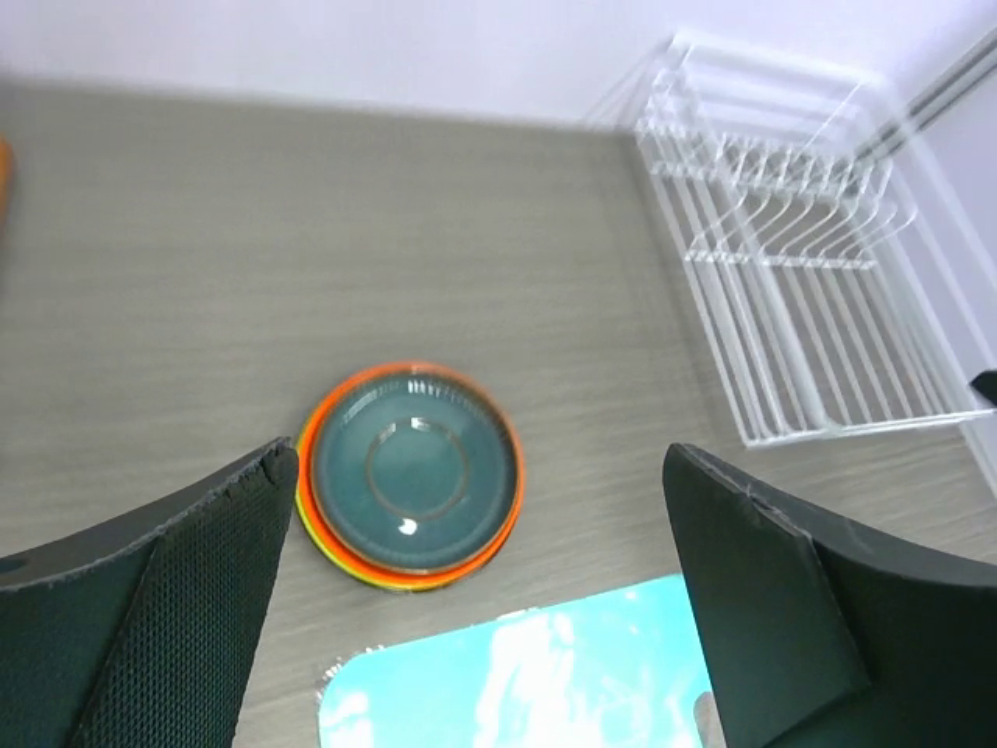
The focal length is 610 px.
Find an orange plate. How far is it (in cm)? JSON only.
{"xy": [323, 536], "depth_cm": 37.4}
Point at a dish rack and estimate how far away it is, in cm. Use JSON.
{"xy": [818, 268], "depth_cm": 69.3}
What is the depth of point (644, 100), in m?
0.643
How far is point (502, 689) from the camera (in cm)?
39.8
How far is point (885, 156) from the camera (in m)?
0.800
